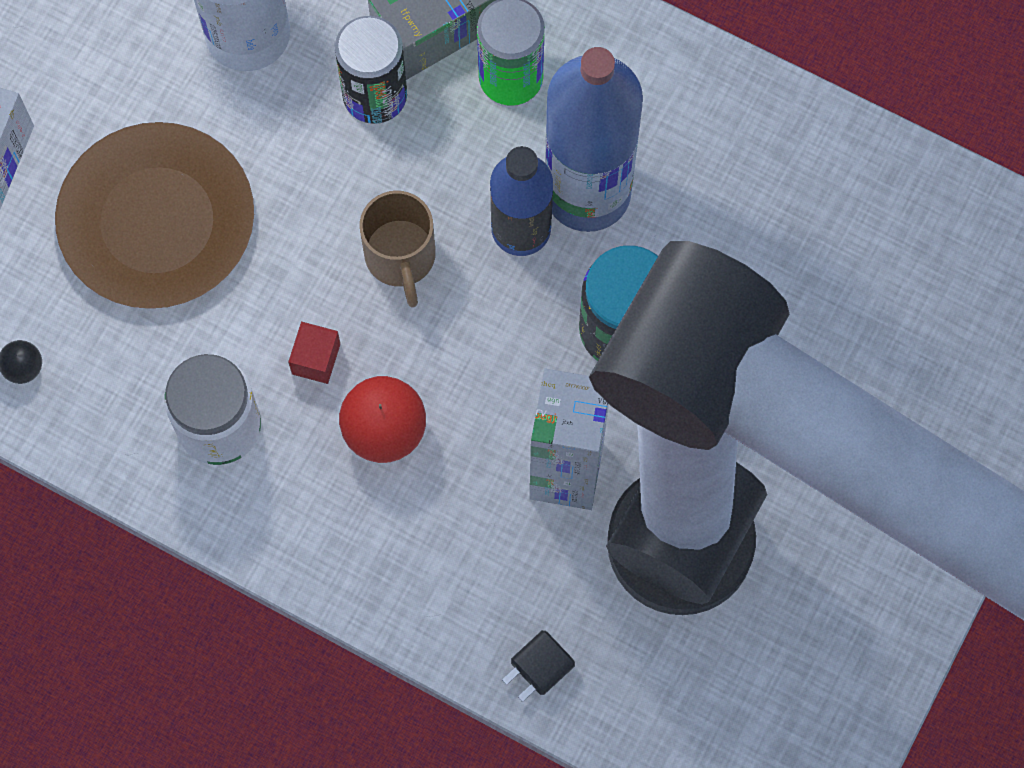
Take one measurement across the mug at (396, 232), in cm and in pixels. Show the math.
Actual size ≈ 9.7 cm
Opposite edges: (393, 191), (401, 286)
Size in pixels = √((401 − 393)² + (286 − 191)²) = 95 px
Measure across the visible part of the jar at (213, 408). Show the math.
Actual size ≈ 8.0 cm
Opposite edges: (172, 423), (253, 394)
Size in pixels = √((253 − 172)² + (423 − 394)²) = 86 px
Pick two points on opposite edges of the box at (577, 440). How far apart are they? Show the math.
Actual size ≈ 6.3 cm
Opposite edges: (532, 432), (602, 445)
Size in pixels = √((602 − 532)² + (445 − 432)²) = 71 px
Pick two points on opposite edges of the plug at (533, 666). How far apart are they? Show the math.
Actual size ≈ 4.5 cm
Opposite edges: (520, 651), (552, 686)
Size in pixels = √((552 − 520)² + (686 − 651)²) = 47 px
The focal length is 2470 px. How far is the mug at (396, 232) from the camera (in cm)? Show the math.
Depth = focal length × actual size / size in pixels = 2470 × 9.7 / 95 = 252.2 cm
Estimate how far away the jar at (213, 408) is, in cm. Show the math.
Depth = focal length × actual size / size in pixels = 2470 × 8.0 / 86 = 229.8 cm
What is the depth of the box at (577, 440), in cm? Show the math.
Depth = focal length × actual size / size in pixels = 2470 × 6.3 / 71 = 219.2 cm
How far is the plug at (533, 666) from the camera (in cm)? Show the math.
Depth = focal length × actual size / size in pixels = 2470 × 4.5 / 47 = 236.5 cm
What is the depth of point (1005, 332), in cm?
244.5
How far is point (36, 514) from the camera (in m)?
3.258
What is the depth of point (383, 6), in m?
2.466
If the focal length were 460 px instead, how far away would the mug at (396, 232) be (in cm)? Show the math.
Depth = focal length × actual size / size in pixels = 460 × 9.7 / 95 = 47.0 cm
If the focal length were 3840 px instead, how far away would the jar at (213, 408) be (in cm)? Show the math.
Depth = focal length × actual size / size in pixels = 3840 × 8.0 / 86 = 357.2 cm
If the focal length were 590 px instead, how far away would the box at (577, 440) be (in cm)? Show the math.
Depth = focal length × actual size / size in pixels = 590 × 6.3 / 71 = 52.4 cm
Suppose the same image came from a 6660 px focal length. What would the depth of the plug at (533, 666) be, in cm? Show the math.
Depth = focal length × actual size / size in pixels = 6660 × 4.5 / 47 = 637.7 cm
